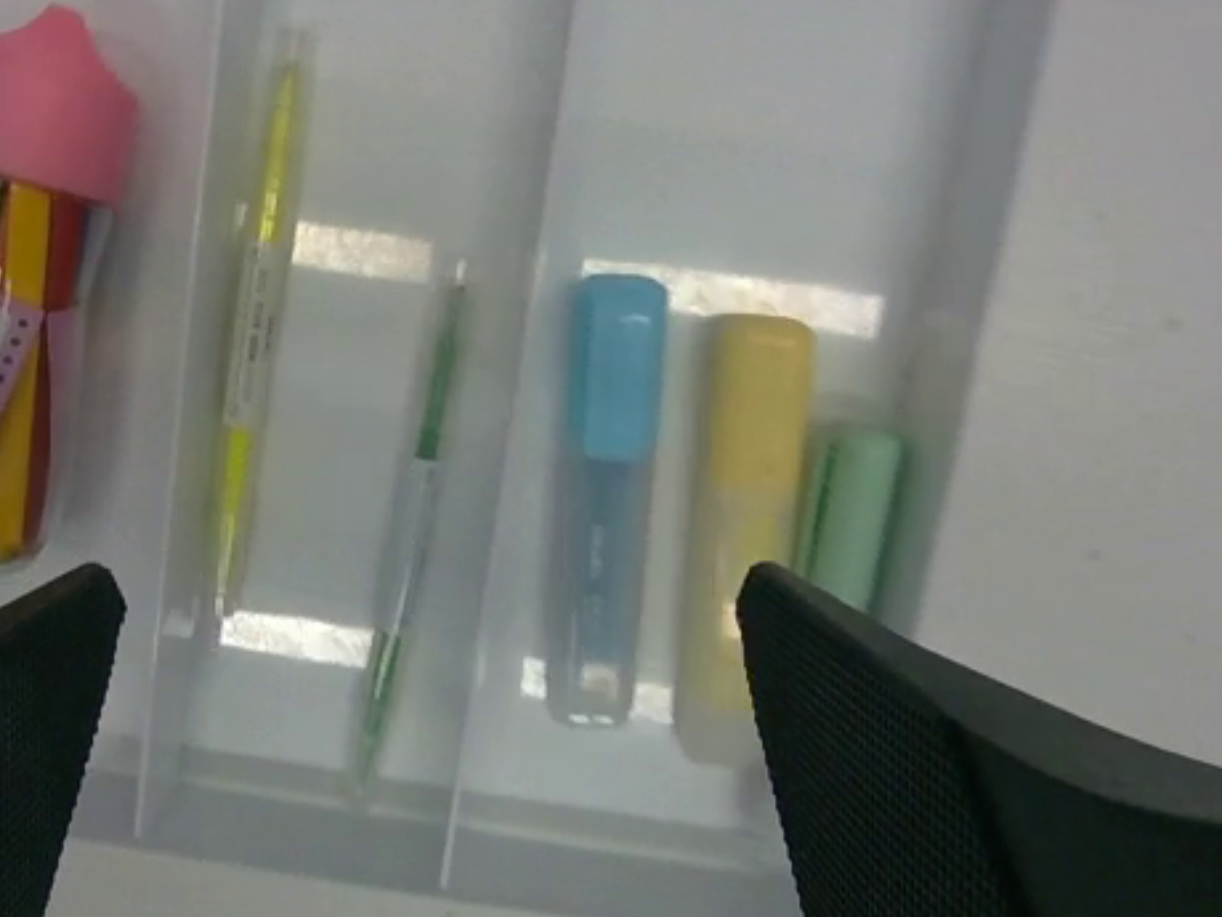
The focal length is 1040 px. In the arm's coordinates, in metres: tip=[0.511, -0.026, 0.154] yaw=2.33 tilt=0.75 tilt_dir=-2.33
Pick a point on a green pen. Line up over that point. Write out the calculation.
Green pen: at (418, 493)
Spot straight below the gripper: (461, 510)
Offset right in the image ~ -0.012 m
Offset up in the image ~ 0.005 m
Image right, in the arm's axes = (cos(yaw), sin(yaw)) = (cos(2.33), sin(2.33)) = (-0.688, 0.725)
Image up, in the arm's axes = (-sin(yaw), cos(yaw)) = (-0.725, -0.688)
Move = offset right * image right + offset up * image up = -0.012 * (-0.688, 0.725) + 0.005 * (-0.725, -0.688) = (0.005, -0.012) m
New position = tip + move = (0.511, -0.026) + (0.005, -0.012) = (0.516, -0.038) m
Length of the move = sqrt(0.005**2 + (-0.012)**2) = 0.013 m
Already lined up (within 0.02 m)? 0.013 < 0.02, so yes
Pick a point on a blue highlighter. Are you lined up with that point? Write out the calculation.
Blue highlighter: at (612, 394)
Spot straight below the gripper: (461, 510)
Offset right in the image ~ 0.038 m
Offset up in the image ~ 0.031 m
Image right, in the arm's axes = (cos(yaw), sin(yaw)) = (cos(2.33), sin(2.33)) = (-0.688, 0.725)
Image up, in the arm's axes = (-sin(yaw), cos(yaw)) = (-0.725, -0.688)
Move = offset right * image right + offset up * image up = 0.038 * (-0.688, 0.725) + 0.031 * (-0.725, -0.688) = (-0.049, 0.006) m
New position = tip + move = (0.511, -0.026) + (-0.049, 0.006) = (0.462, -0.020) m
Length of the move = sqrt((-0.049)**2 + 0.006**2) = 0.049 m
Lined up (within 0.02 m)? 0.049 >= 0.02, so no
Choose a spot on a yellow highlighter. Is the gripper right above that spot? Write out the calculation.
Yellow highlighter: at (761, 354)
Spot straight below the gripper: (461, 510)
Offset right in the image ~ 0.074 m
Offset up in the image ~ 0.042 m
Image right, in the arm's axes = (cos(yaw), sin(yaw)) = (cos(2.33), sin(2.33)) = (-0.688, 0.725)
Image up, in the arm's axes = (-sin(yaw), cos(yaw)) = (-0.725, -0.688)
Move = offset right * image right + offset up * image up = 0.074 * (-0.688, 0.725) + 0.042 * (-0.725, -0.688) = (-0.081, 0.025) m
New position = tip + move = (0.511, -0.026) + (-0.081, 0.025) = (0.430, -0.001) m
Length of the move = sqrt((-0.081)**2 + 0.025**2) = 0.085 m
Lined up (within 0.02 m)? 0.085 >= 0.02, so no
